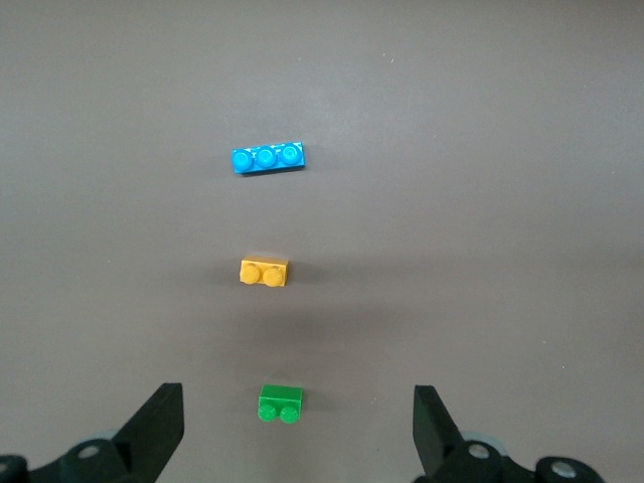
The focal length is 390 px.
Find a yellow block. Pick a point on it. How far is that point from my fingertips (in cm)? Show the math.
Where the fingertips would meet: at (300, 393), depth ≈ 16.4 cm
Yellow block: at (265, 271), depth ≈ 54.1 cm
Forward = object depth - fingertip depth = 54.1 - 16.4 = 37.7 cm
Right of the fingertips ≈ -7.3 cm
Down from the fingertips ≈ -2.7 cm
Total distance = sqrt(forward^2 + right^2 + down^2) = sqrt(37.7^2 + (-7.3)^2 + (-2.7)^2) = 38.5 cm
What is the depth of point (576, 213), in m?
0.572
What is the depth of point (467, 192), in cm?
56.6
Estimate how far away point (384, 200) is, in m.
0.567
